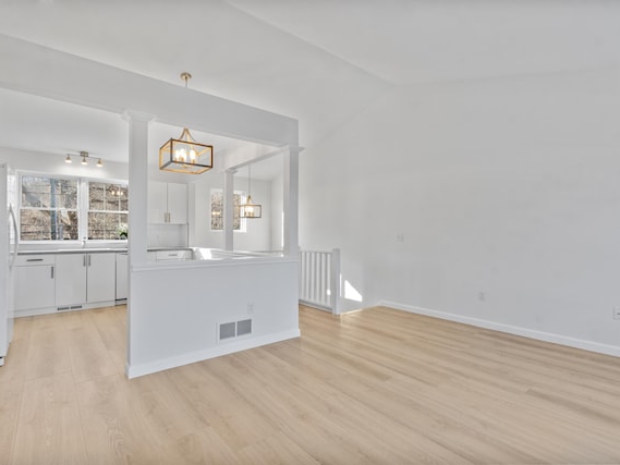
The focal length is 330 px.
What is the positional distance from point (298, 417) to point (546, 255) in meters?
3.19

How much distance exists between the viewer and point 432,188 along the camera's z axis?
4.69 meters

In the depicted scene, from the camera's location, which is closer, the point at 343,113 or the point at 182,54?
the point at 182,54

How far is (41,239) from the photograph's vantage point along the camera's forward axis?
17.5 feet

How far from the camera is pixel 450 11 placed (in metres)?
2.68

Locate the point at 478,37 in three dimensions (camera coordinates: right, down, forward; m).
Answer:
(1.53, -1.77, 3.03)

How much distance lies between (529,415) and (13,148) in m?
7.00

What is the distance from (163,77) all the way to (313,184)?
361 cm

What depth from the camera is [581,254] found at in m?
3.40

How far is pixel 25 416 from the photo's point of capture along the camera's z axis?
2.09m

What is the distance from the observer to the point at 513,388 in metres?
2.53

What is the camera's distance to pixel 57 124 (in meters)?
4.21

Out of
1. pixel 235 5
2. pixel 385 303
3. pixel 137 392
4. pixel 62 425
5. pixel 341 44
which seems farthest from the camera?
pixel 385 303

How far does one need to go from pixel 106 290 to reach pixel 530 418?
18.0ft

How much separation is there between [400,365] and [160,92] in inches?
125

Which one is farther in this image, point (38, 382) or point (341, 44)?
point (341, 44)

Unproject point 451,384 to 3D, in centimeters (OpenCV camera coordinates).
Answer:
(110, 118, 258)

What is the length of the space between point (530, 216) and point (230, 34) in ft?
12.1

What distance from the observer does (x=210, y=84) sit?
3.79 metres

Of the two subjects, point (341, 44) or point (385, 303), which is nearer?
point (341, 44)

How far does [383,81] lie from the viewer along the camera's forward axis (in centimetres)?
470

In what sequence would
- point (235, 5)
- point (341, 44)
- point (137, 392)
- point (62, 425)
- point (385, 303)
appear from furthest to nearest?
point (385, 303)
point (341, 44)
point (235, 5)
point (137, 392)
point (62, 425)

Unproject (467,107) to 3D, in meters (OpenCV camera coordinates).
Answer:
(2.00, -1.59, 4.24)
